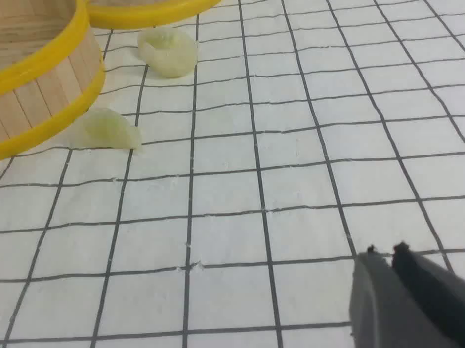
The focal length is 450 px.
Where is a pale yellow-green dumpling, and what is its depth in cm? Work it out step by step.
Position in the image: (167, 47)
Endpoints: (139, 52), (197, 52)
Apparent size = 197 - 139 = 58 px
Physical size: about 5.8 cm
Distance = focal length * physical size / apparent size = 450 * 5.8 / 58 = 45.0 cm
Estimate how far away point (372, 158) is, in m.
0.324
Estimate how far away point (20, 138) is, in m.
0.371
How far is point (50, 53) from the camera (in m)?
0.361
